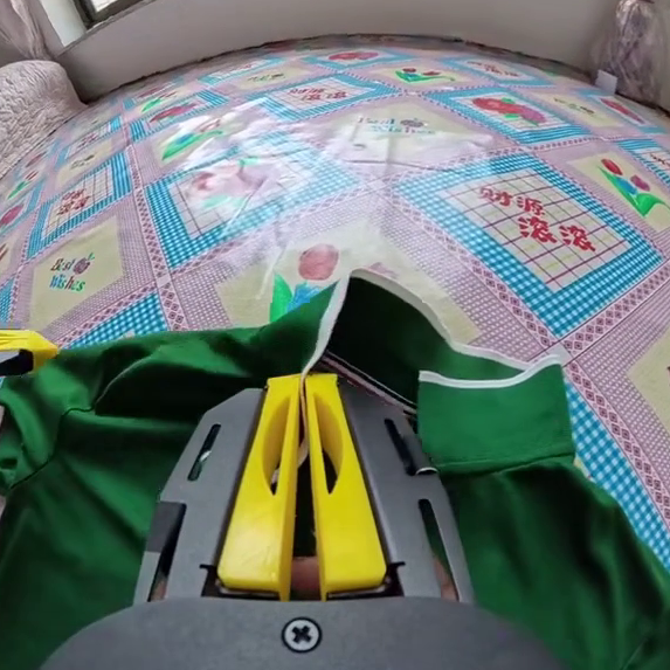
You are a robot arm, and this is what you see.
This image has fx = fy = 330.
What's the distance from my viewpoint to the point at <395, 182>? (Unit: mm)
394mm
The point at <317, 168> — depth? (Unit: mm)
430mm
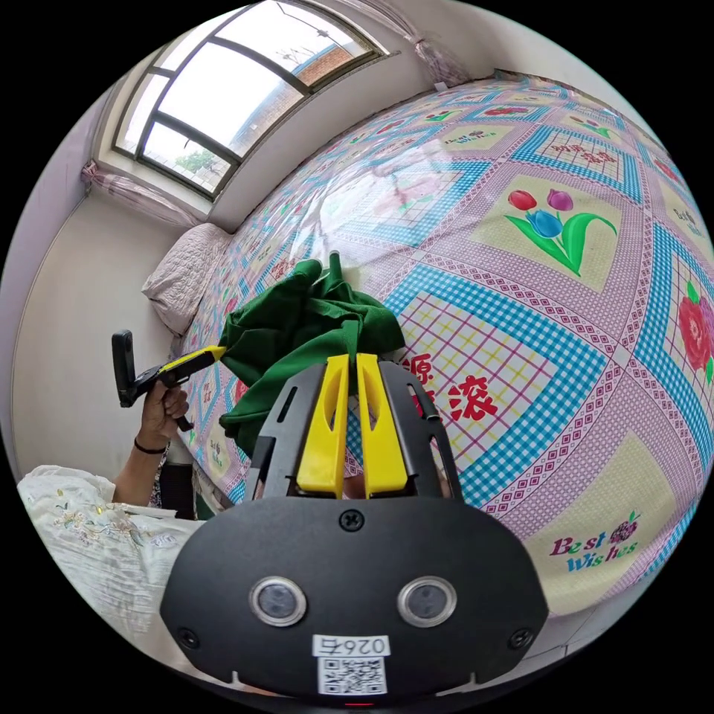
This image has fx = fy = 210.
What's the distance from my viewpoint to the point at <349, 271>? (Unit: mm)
343mm
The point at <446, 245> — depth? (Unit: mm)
236mm
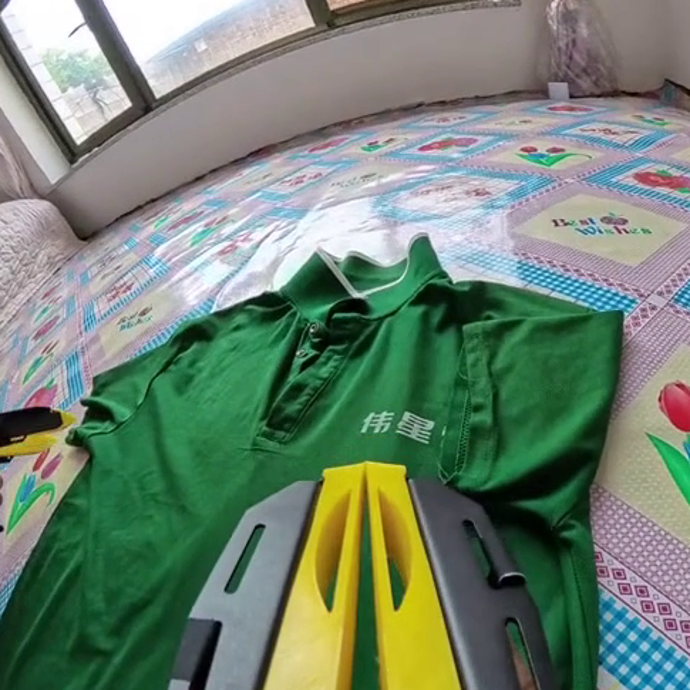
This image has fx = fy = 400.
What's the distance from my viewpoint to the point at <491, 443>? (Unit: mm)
285mm
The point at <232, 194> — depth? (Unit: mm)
1267mm
